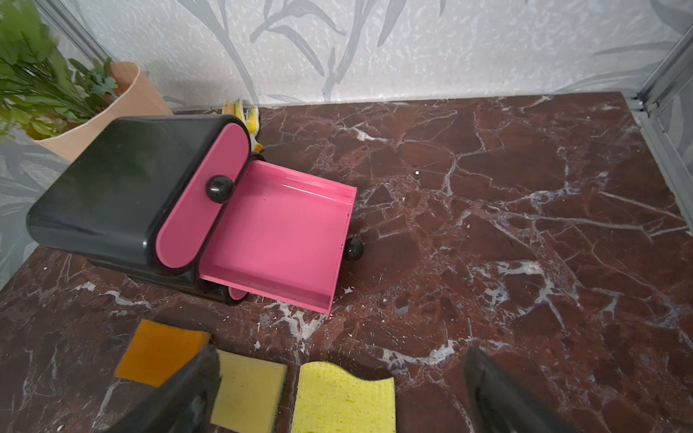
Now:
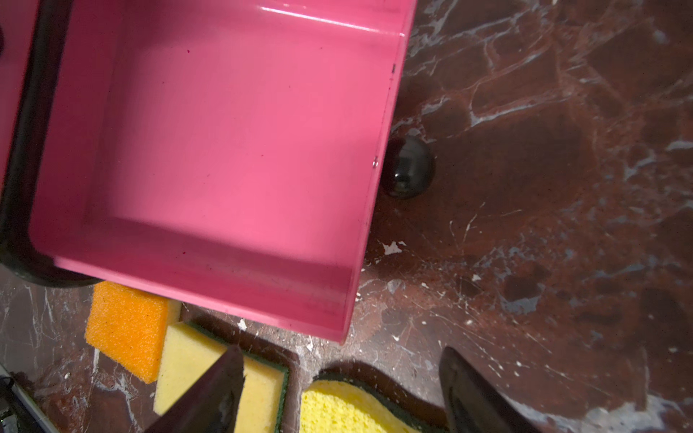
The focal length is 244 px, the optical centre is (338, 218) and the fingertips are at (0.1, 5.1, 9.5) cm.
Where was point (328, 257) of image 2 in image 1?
[320, 288]
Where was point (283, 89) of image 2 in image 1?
[304, 217]
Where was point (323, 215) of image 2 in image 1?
[319, 268]
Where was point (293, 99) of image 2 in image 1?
[308, 221]
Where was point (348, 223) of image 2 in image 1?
[329, 272]
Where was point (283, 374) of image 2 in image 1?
[286, 365]
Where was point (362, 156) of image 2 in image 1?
[335, 244]
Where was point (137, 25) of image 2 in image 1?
[247, 187]
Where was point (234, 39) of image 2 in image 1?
[286, 197]
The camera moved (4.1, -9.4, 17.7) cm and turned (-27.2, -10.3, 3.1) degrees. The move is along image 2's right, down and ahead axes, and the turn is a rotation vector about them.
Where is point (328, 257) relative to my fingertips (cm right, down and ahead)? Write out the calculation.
Same point in image 1: (320, 288)
Lens distortion: small, but non-square pixels can throw off triangulation
Estimated depth: about 14.4 cm
Right of the camera: about -0.6 cm
Down from the camera: about 2.1 cm
From the fingertips = (right, down, depth) - fingertips = (-0.6, 2.1, 14.4) - (0.1, 5.1, 9.5) = (-0.7, -3.0, 4.9) cm
Between the fingers? no
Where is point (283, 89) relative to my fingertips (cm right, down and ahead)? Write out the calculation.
Same point in image 1: (304, 217)
Lens distortion: small
Without the rotation = (304, 217) rotated by (27.2, 10.3, -3.1) degrees = (344, 93)
Parallax in x = 344 - 283 = 61 px
Pixels from centre = 344 - 338 = 6 px
Depth = (focal length * move right - pixels from centre * move ahead) / parallax = (244 * 4.1 - 6 * 17.7) / 61 = (1000.4 - 106.2) / 61 = 894.2 / 61 = 14.7 cm
Right of the camera: about -3.3 cm
Down from the camera: about -7.3 cm
From the fingertips = (right, down, depth) - fingertips = (-3.3, -7.3, 14.7) - (0.1, 5.1, 9.5) = (-3.4, -12.4, 5.2) cm
Between the fingers? no
